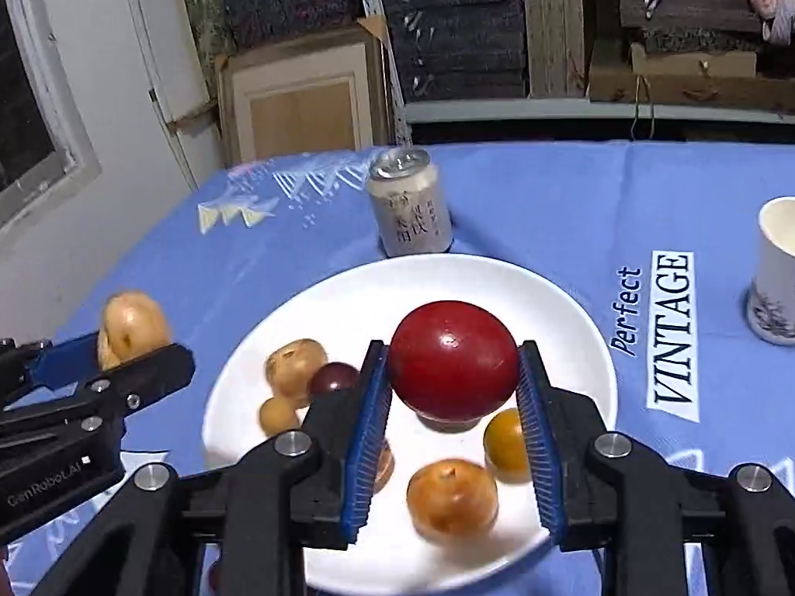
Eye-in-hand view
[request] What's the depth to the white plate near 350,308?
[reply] 36.2 centimeters
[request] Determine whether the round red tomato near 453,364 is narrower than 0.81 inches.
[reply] no
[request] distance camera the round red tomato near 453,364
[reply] 10.4 centimeters
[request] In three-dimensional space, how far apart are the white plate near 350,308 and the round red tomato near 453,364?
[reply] 27.2 centimeters
